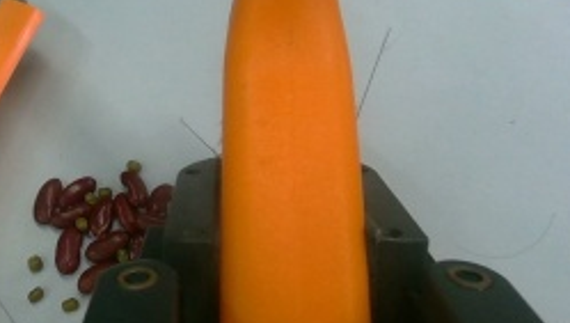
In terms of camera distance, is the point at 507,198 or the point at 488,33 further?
the point at 488,33

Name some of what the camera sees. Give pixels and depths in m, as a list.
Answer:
- beans [92, 225]: 0.168 m

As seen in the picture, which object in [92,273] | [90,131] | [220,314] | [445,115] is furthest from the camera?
[445,115]

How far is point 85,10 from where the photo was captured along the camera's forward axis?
22.0 centimetres

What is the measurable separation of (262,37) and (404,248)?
44 millimetres

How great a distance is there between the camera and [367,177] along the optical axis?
0.098m

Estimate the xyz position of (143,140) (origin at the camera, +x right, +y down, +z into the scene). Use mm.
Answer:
(-56, -8, 192)

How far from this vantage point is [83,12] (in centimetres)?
22.0

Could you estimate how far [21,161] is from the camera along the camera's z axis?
0.180 m

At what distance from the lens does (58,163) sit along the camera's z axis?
181 mm

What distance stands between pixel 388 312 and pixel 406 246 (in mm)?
11

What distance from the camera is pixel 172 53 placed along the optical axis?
0.706 ft

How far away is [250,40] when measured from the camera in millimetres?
92

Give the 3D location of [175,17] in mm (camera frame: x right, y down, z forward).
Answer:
(-51, -66, 226)

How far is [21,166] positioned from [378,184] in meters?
0.143

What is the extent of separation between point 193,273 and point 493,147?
0.172m

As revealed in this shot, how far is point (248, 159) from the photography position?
8.3cm

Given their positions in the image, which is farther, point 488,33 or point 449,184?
point 488,33
